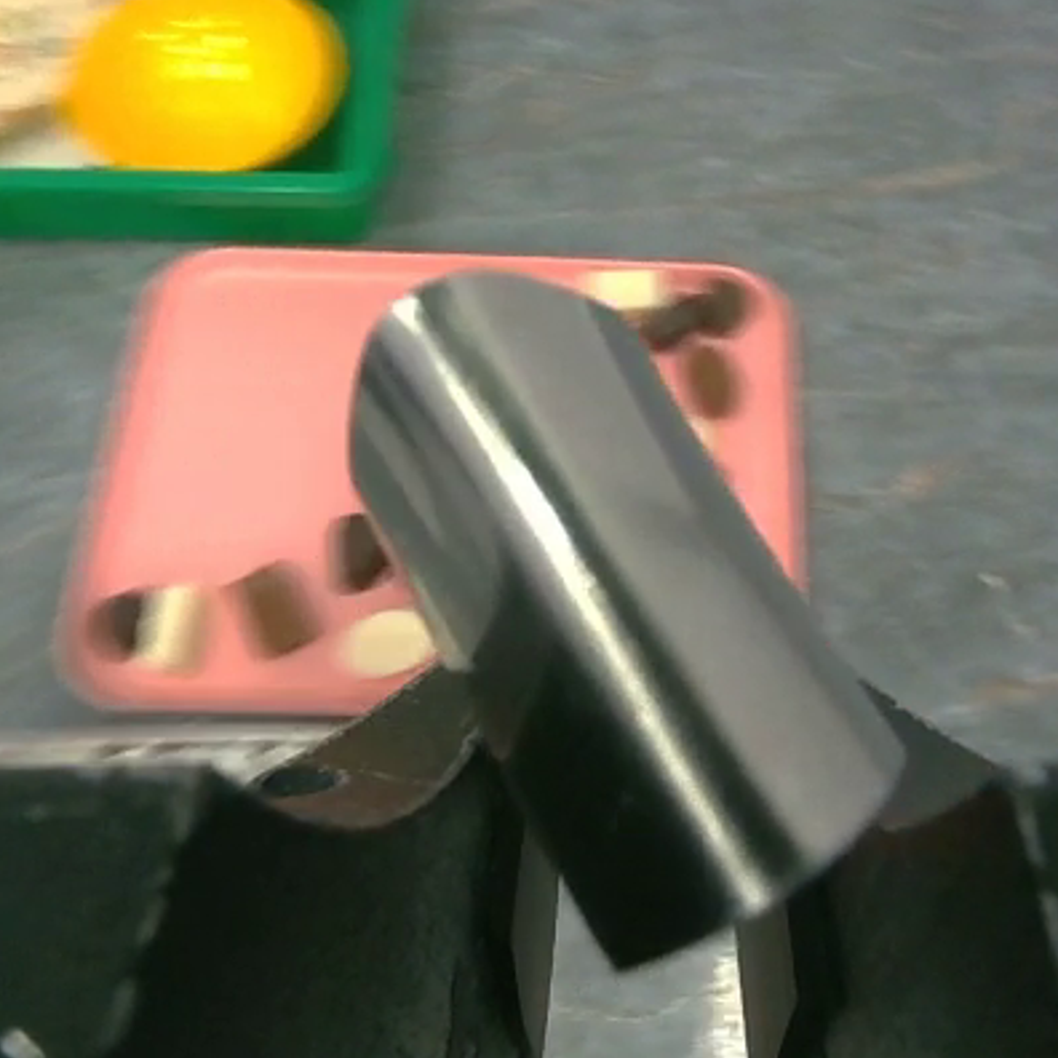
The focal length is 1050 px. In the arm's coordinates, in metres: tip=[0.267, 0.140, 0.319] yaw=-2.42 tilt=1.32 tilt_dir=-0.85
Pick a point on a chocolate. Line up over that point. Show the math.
Chocolate: at (359, 559)
Going straight down, the gripper lands at: (642, 575)
Gap right in the picture ≈ -0.123 m
Gap up in the picture ≈ 0.100 m
Picture right, in the arm's axes = (cos(yaw), sin(yaw)) = (cos(-2.42), sin(-2.42)) = (-0.751, -0.661)
Picture up, in the arm's axes = (-sin(yaw), cos(yaw)) = (0.661, -0.751)
Move = gap right × picture right + gap up × picture up = -0.123 × (-0.751, -0.661) + 0.100 × (0.661, -0.751) = (0.158, 0.006) m
Target = tip + move = (0.267, 0.140) + (0.158, 0.006) = (0.425, 0.146) m
Length of the move = √(0.158² + 0.006²) = 0.158 m
Lined up already (within 0.02 m)? 0.158 ≥ 0.02, so no
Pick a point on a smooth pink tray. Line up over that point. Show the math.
Smooth pink tray: at (223, 482)
Going straight down, the gripper lands at: (642, 575)
Gap right in the picture ≈ -0.191 m
Gap up in the picture ≈ 0.140 m
Picture right, in the arm's axes = (cos(yaw), sin(yaw)) = (cos(-2.42), sin(-2.42)) = (-0.751, -0.661)
Picture up, in the arm's axes = (-sin(yaw), cos(yaw)) = (0.661, -0.751)
Move = gap right × picture right + gap up × picture up = -0.191 × (-0.751, -0.661) + 0.140 × (0.661, -0.751) = (0.236, 0.021) m
Target = tip + move = (0.267, 0.140) + (0.236, 0.021) = (0.503, 0.161) m
Length of the move = √(0.236² + 0.021²) = 0.237 m
Lined up already (within 0.02 m)? 0.237 ≥ 0.02, so no
